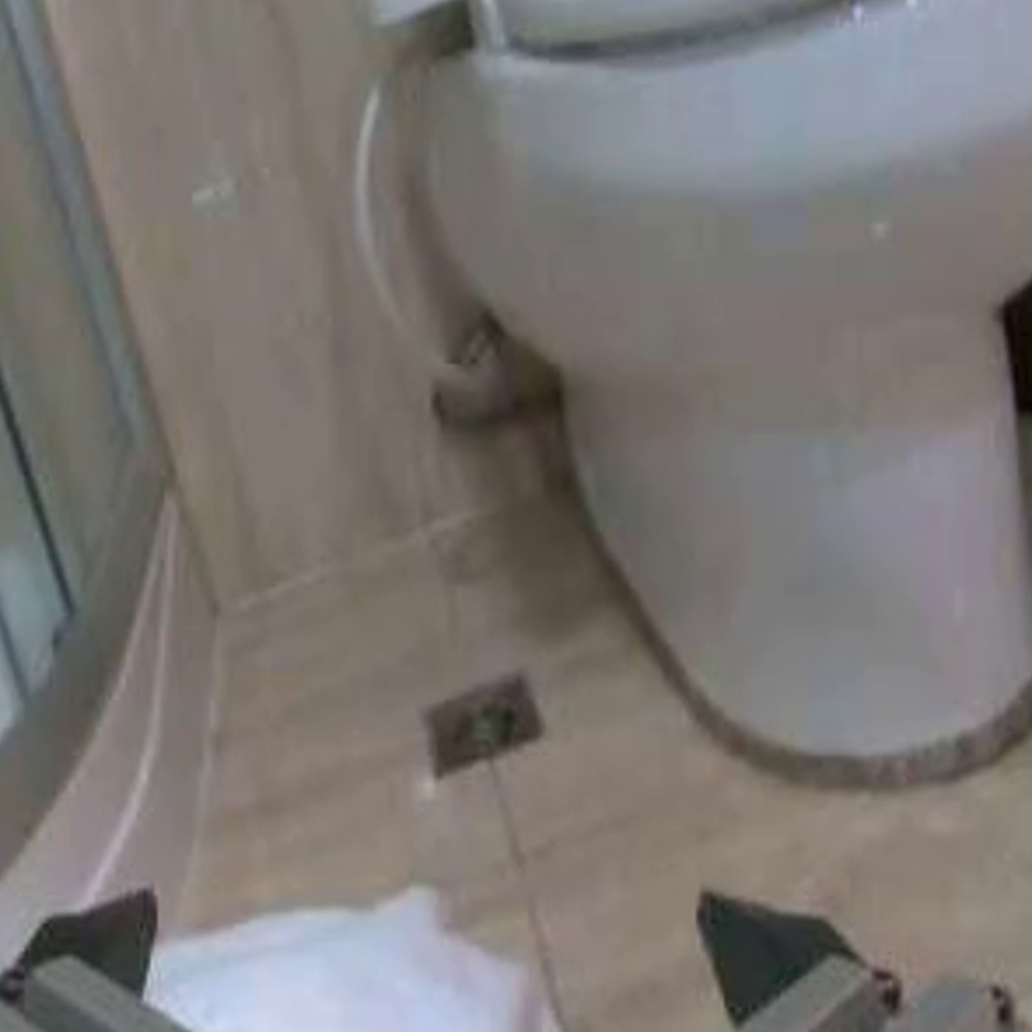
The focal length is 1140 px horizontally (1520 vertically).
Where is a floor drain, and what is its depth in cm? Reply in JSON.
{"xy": [474, 722], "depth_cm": 104.3}
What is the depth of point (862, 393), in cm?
70.3
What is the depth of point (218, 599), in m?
1.372
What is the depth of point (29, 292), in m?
1.192
